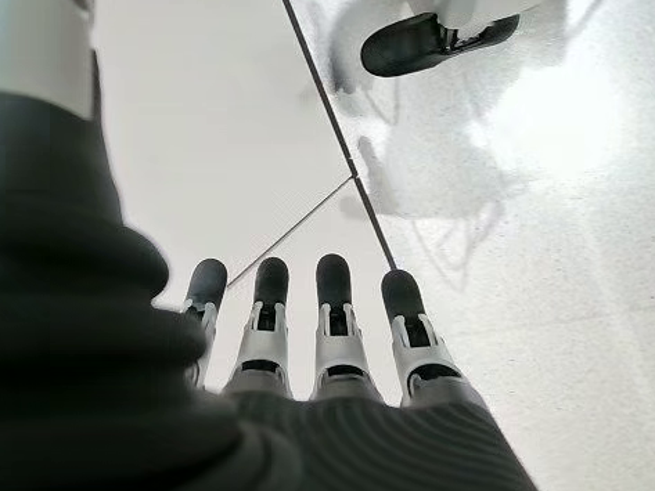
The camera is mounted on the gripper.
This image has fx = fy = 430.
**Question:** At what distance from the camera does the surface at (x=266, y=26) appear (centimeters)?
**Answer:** about 47cm

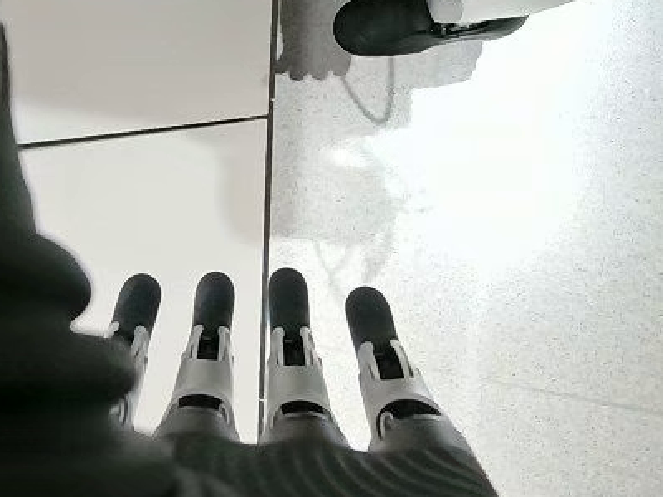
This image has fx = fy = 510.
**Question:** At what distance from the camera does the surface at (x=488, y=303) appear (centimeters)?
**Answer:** about 67cm

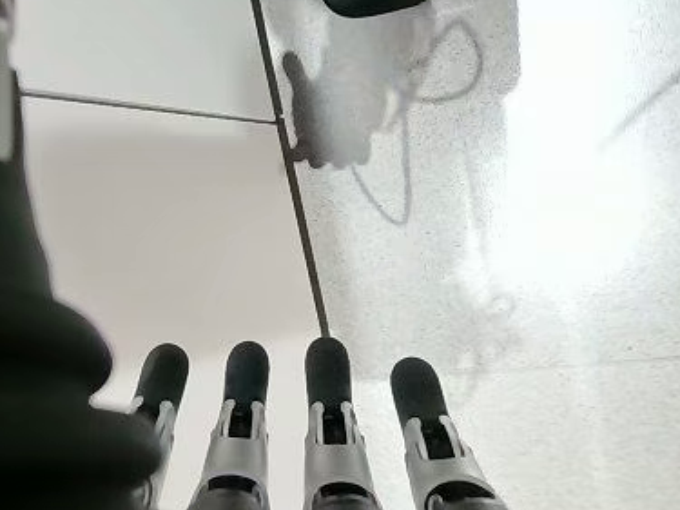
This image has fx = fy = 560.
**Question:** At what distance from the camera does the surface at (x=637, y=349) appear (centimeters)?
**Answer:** about 62cm

